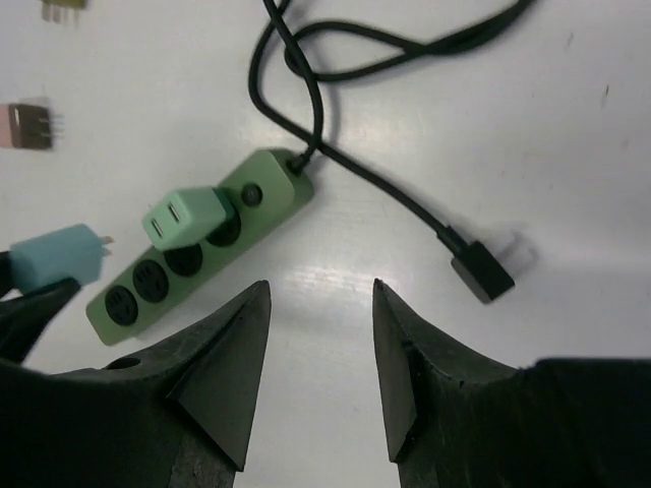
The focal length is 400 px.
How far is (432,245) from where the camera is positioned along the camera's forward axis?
268 millimetres

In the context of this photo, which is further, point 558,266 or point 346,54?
point 346,54

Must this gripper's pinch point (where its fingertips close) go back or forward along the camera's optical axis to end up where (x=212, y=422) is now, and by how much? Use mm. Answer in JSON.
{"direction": "back", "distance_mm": 66}

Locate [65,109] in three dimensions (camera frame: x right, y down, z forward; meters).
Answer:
(-0.253, -0.125, 0.372)

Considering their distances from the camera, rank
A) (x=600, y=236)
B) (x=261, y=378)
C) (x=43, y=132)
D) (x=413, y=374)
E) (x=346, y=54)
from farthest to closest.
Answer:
(x=43, y=132), (x=261, y=378), (x=346, y=54), (x=600, y=236), (x=413, y=374)

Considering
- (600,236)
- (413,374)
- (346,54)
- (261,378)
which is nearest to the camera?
(413,374)

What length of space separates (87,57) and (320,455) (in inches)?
15.78

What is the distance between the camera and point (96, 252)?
0.266 m

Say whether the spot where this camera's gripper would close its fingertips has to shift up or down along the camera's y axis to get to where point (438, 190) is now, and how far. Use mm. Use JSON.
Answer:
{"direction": "up", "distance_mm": 52}

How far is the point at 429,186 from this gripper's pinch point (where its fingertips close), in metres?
0.143

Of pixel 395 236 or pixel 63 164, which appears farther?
pixel 63 164

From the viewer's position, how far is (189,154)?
32.8 cm

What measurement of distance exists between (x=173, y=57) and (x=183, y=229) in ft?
0.529

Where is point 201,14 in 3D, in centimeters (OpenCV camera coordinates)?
(-10.1, -17.4, 30.3)

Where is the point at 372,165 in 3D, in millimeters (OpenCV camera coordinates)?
(27, -52, 274)

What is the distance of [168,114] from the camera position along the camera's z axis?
0.330 meters

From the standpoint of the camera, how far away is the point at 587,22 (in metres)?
0.216

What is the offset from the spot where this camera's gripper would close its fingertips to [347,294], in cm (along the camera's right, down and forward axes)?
(1.5, 2.0, 14.8)

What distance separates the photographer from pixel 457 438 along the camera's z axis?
5.5 centimetres

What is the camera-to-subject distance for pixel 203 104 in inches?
12.42

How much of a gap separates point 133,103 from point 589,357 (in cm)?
39.3

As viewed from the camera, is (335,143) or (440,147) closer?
(440,147)

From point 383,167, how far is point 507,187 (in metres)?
0.079

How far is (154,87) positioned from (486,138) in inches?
10.49

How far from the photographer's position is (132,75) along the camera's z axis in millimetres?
337

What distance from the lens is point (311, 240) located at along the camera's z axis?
300 mm

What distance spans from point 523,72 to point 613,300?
0.474 feet
